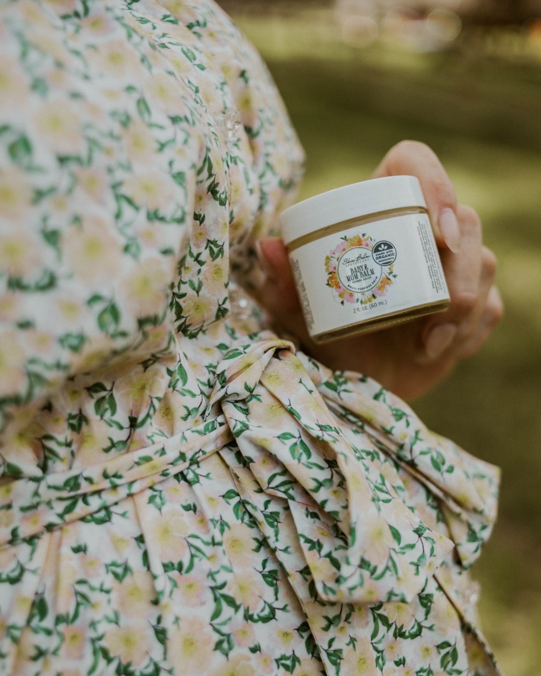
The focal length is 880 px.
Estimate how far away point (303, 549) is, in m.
0.294
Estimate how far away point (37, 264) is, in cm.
25.9
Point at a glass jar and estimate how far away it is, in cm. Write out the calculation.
Position in the image: (364, 257)
Edge pixels: (301, 304), (426, 211)
Size in pixels = √((426 - 301)² + (304 - 211)²) = 156 px
True size ≈ 5.9 cm
Depth = focal length × true size / size in pixels = 880 × 5.9 / 156 = 33.3 cm
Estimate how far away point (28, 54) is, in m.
0.258
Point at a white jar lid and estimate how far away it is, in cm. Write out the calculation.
Position in the image: (349, 204)
Edge pixels: (280, 223), (420, 185)
Size in pixels = √((420 - 280)² + (223 - 185)²) = 145 px
True size ≈ 5.5 cm
Depth = focal length × true size / size in pixels = 880 × 5.5 / 145 = 33.4 cm
